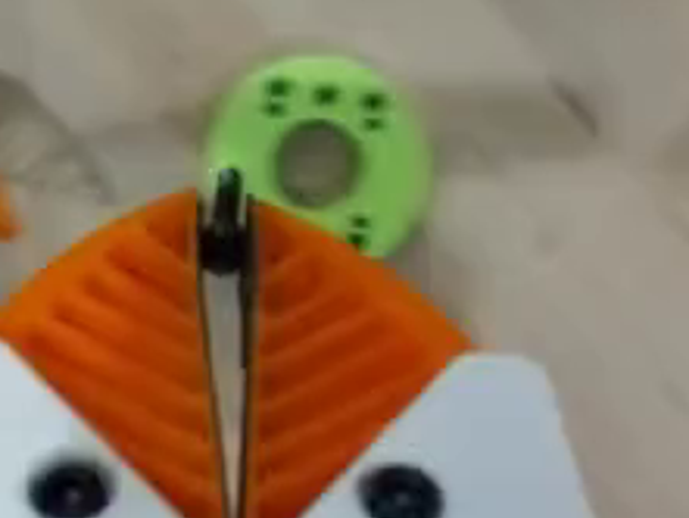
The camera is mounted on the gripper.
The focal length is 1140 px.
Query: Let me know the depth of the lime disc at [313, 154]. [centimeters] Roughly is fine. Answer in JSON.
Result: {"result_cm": 47}
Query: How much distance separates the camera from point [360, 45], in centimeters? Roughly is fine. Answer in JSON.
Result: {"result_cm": 47}
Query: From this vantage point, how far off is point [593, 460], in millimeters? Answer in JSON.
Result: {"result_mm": 506}
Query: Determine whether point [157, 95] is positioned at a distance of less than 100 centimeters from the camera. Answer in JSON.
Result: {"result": true}
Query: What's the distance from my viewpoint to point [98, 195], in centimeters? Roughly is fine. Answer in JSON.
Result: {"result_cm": 47}
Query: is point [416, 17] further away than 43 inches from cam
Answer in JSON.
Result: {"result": false}
